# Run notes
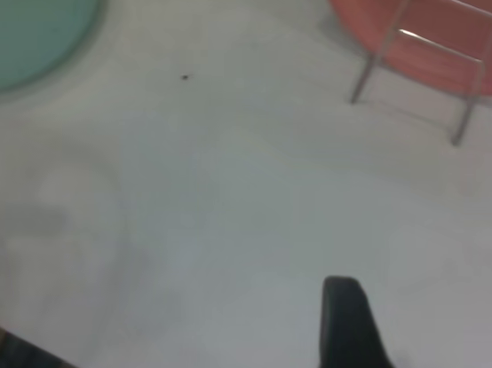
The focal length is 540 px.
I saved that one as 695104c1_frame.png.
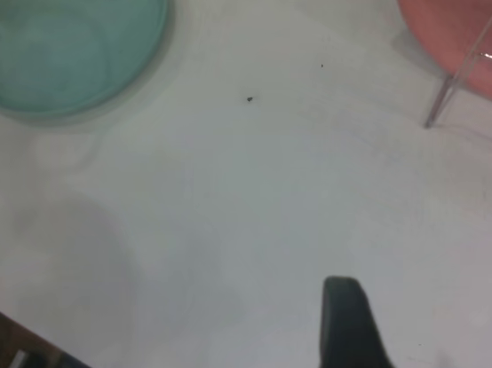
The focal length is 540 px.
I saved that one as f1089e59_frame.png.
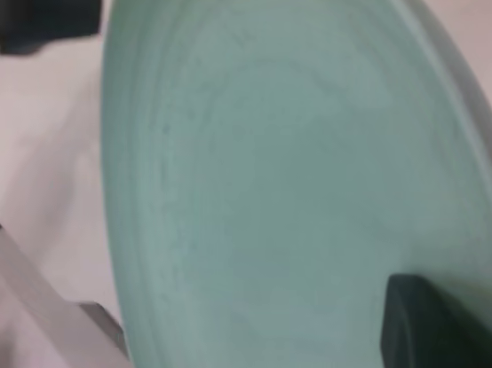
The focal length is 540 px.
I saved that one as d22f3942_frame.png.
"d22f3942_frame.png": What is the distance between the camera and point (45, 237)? The camera sees point (45, 237) at a depth of 54.8 cm.
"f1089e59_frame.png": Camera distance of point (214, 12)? The photo places point (214, 12) at a depth of 49.4 cm.
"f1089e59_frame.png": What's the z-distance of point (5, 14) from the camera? The photo places point (5, 14) at a depth of 52.6 cm.
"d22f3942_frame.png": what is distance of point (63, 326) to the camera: Point (63, 326) appears at a camera distance of 110.0 cm.
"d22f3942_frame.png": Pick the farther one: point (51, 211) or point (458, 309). Of point (51, 211) and point (458, 309), the one farther from the camera is point (51, 211).
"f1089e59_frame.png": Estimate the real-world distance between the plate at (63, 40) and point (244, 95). A straight line from the plate at (63, 40) to point (244, 95) would be 18.8 cm long.
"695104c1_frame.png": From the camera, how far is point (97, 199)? Looking through the camera, point (97, 199) is about 43.2 cm away.
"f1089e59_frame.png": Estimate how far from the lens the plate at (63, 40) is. The z-distance from the camera to the plate at (63, 40) is 50.7 cm.
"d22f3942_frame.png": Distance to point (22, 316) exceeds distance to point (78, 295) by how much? Depth-wise, point (22, 316) exceeds point (78, 295) by 65.0 cm.
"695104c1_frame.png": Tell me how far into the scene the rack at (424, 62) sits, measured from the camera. The camera sees the rack at (424, 62) at a depth of 44.2 cm.
